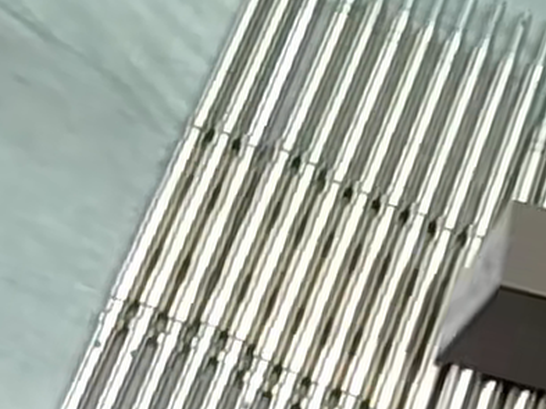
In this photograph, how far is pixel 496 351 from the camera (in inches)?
13.20

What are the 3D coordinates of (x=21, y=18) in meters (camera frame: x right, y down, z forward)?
(-0.090, -0.066, 0.368)

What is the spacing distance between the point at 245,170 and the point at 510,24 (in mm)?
112

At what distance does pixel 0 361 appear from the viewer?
0.327 m

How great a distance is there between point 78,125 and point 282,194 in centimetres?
7.5

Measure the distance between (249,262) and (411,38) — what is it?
10.2cm

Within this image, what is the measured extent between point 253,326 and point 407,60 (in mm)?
111

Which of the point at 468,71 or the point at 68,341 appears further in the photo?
the point at 468,71

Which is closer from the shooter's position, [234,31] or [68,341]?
[68,341]

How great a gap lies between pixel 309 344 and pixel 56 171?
104 mm

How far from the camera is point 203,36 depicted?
374 millimetres

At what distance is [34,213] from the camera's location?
34.5 centimetres

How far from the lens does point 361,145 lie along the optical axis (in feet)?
1.187

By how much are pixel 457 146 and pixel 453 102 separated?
1.7 centimetres

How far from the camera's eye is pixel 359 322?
340 mm

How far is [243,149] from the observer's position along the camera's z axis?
1.169ft

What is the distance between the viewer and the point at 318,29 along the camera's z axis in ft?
1.232

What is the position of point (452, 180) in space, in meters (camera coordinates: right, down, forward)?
(0.060, -0.008, 0.361)

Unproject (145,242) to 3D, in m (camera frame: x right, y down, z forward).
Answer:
(-0.042, 0.013, 0.342)

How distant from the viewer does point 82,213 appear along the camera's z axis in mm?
349
